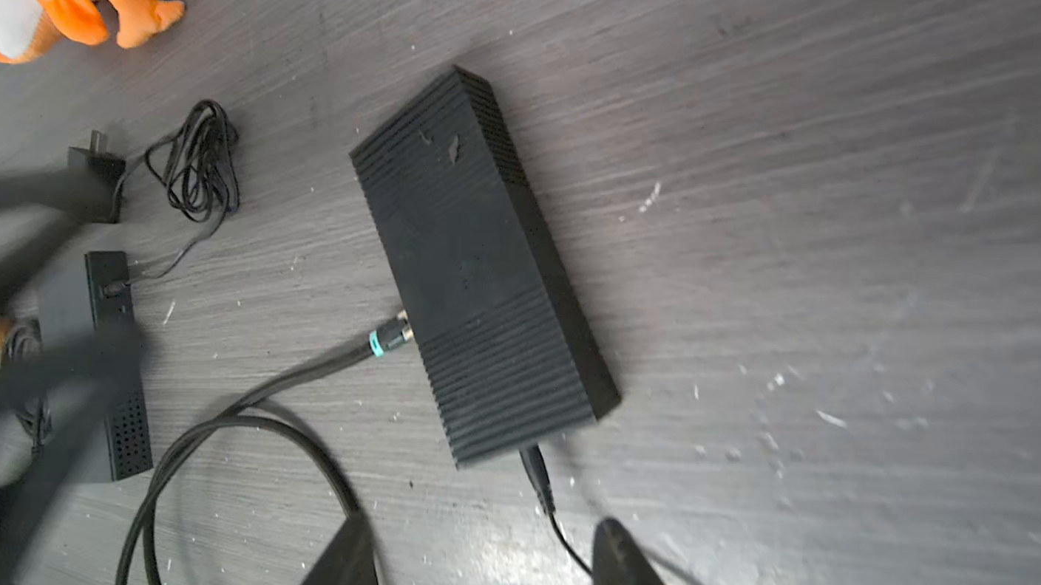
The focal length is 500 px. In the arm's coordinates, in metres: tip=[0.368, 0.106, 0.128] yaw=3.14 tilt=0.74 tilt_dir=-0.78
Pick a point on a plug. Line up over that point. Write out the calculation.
Plug: pixel (392, 340)
Where the gripper would land: (645, 404)
Offset right in the image ≈ -0.111 m
Offset up in the image ≈ 0.018 m
Image right, in the arm's axes = (cos(yaw), sin(yaw)) = (cos(3.14), sin(3.14)) = (-1.000, 0.002)
Image up, in the arm's axes = (-sin(yaw), cos(yaw)) = (-0.002, -1.000)
Move = offset right × image right + offset up × image up = -0.111 × (-1.000, 0.002) + 0.018 × (-0.002, -1.000) = (0.111, -0.018) m
New position = tip + move = (0.368, 0.106) + (0.111, -0.018) = (0.479, 0.088) m
Length of the move = √(0.111² + (-0.018)²) = 0.112 m
Lined up before moving (within 0.02 m)? 0.112 ≥ 0.02, so no
